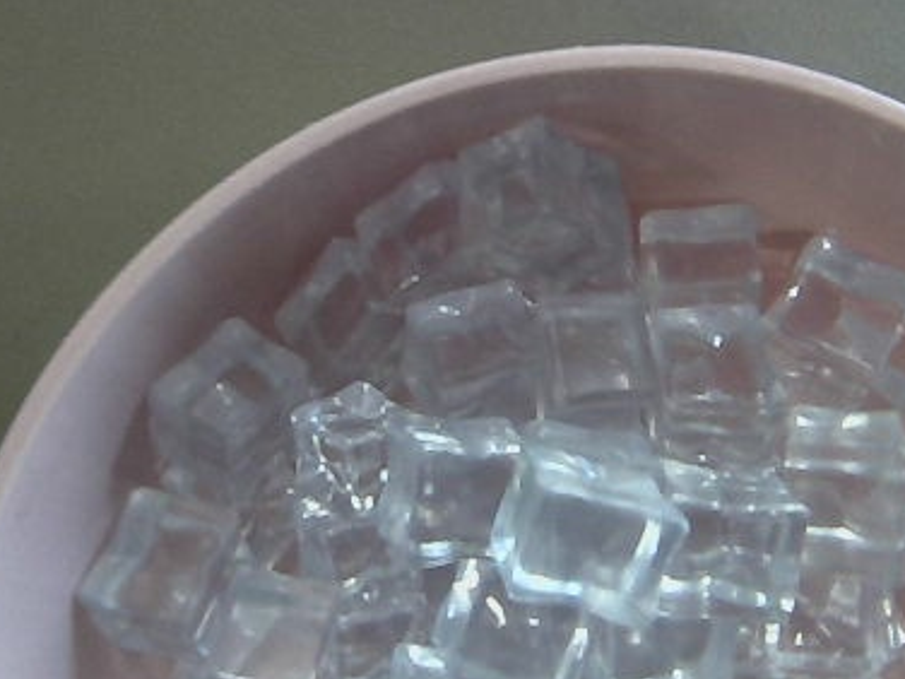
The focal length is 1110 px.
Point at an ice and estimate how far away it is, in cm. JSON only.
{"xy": [152, 586], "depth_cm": 20.5}
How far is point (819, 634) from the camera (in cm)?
20.8
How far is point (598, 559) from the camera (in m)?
0.198
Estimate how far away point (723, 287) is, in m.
0.213
